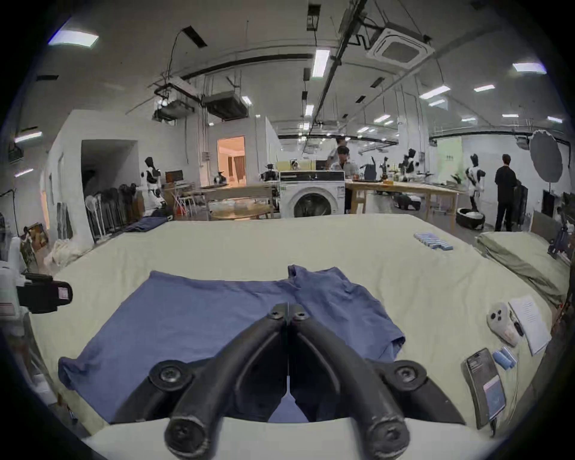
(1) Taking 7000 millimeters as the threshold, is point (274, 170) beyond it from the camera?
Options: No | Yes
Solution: No
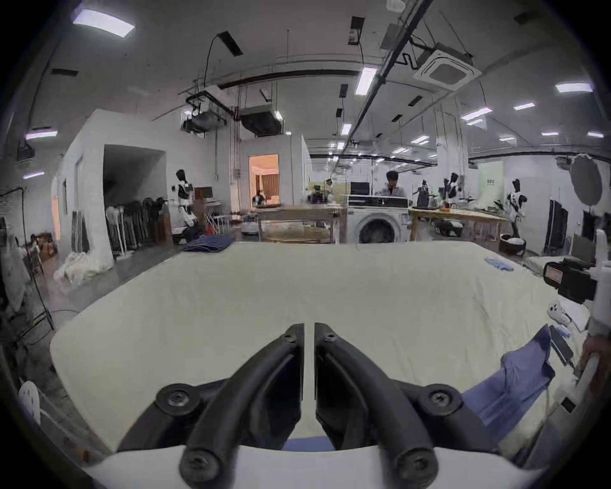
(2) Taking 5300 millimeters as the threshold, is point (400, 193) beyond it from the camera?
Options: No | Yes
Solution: No
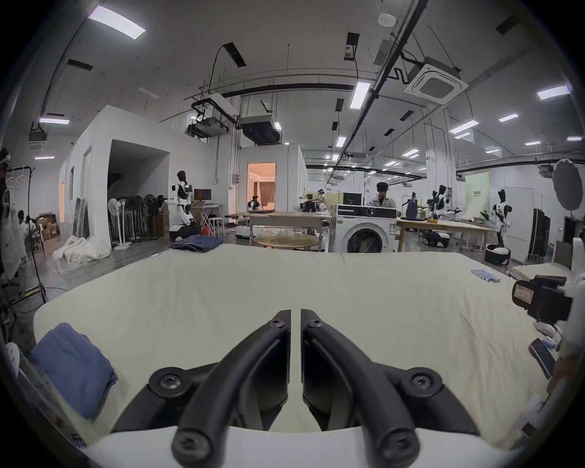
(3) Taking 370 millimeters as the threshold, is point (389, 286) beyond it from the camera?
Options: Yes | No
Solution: Yes
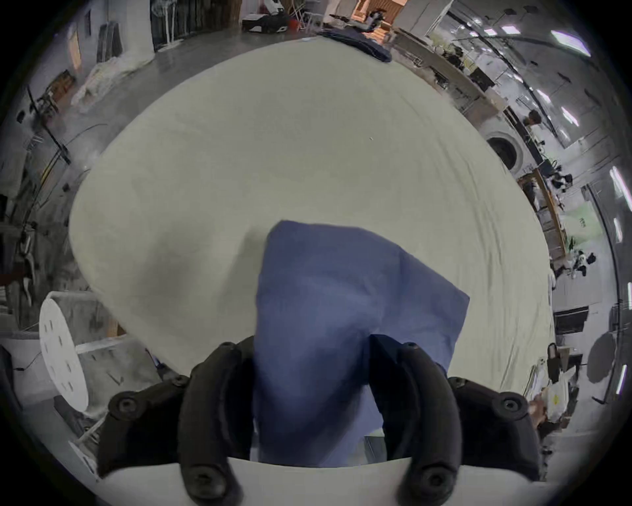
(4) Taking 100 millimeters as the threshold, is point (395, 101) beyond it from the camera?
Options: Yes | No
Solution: Yes
